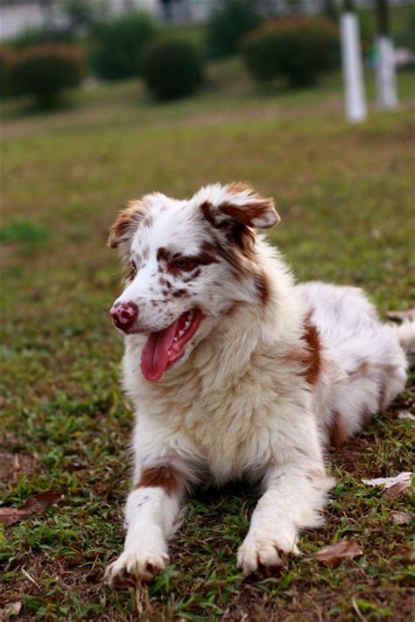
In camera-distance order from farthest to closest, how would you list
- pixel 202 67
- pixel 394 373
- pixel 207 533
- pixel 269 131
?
pixel 202 67 > pixel 269 131 > pixel 394 373 > pixel 207 533

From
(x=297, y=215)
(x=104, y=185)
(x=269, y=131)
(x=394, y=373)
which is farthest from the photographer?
(x=269, y=131)

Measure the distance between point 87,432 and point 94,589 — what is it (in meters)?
1.81

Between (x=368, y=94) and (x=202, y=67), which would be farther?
(x=202, y=67)

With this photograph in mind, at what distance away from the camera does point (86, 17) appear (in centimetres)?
4694

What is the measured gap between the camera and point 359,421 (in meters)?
4.49

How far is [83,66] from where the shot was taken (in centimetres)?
3322

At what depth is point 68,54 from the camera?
3189cm

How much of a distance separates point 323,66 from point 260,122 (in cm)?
1038

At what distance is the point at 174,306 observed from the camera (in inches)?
146

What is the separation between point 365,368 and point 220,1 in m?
44.6

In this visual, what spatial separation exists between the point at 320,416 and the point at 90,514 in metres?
1.23

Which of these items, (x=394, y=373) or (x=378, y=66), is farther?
(x=378, y=66)

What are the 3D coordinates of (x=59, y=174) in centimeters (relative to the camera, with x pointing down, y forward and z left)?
(-256, 1552, 278)

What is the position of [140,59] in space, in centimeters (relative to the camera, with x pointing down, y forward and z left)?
(-976, 3219, 260)

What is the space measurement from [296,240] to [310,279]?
1671 millimetres

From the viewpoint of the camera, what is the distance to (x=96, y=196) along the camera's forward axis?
12805 mm

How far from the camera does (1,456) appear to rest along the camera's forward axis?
4945 mm

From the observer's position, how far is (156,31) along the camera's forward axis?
128 ft

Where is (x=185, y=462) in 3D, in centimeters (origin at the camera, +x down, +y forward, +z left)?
(71, 388, 10)

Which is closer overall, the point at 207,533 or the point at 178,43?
the point at 207,533

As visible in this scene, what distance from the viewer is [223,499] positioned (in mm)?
3910

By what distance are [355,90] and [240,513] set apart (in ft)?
51.1
